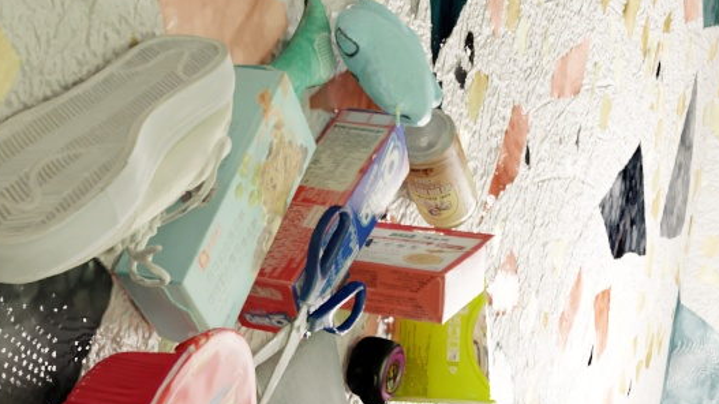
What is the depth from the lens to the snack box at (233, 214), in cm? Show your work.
Opposite edges: (296, 95), (153, 329)
Physical size parallel to the image plane: about 17.4 cm
Size in the image = sqrt((296 - 153)^2 + (329 - 95)^2) = 274 px
Focal length: about 1250 px
Depth = focal length * physical size / size in the image = 1250 * 17.4 / 274 = 79.4 cm
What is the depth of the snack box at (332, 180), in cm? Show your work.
Opposite edges: (374, 110), (276, 330)
Physical size parallel to the image plane: about 17.9 cm
Size in the image = sqrt((374 - 276)^2 + (330 - 110)^2) = 241 px
Depth = focal length * physical size / size in the image = 1250 * 17.9 / 241 = 92.8 cm
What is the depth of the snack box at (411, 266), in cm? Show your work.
Opposite edges: (348, 272), (485, 272)
Physical size parallel to the image plane: about 11.1 cm
Size in the image = 485 - 348 = 137 px
Depth = focal length * physical size / size in the image = 1250 * 11.1 / 137 = 101.3 cm
